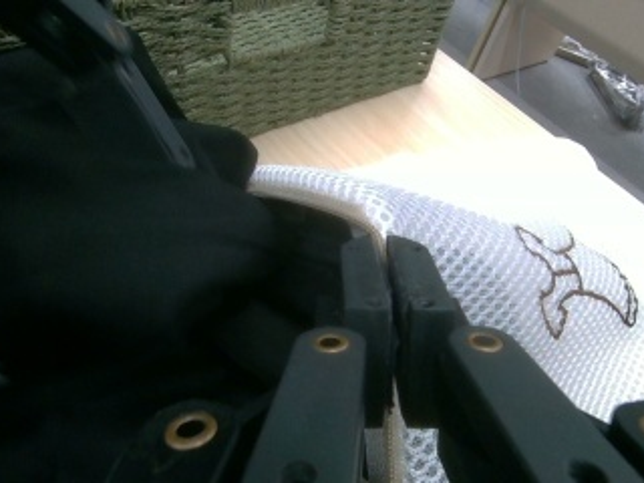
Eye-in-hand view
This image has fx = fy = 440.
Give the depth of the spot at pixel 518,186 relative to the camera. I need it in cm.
About 36.7 centimetres.
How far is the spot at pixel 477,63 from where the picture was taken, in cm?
It's 165.1 centimetres away.
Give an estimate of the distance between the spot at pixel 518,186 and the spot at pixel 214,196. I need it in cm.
They're about 31.5 centimetres apart.
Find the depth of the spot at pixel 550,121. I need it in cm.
Close to 163.2 centimetres.
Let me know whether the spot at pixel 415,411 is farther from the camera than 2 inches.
Yes
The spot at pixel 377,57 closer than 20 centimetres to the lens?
No
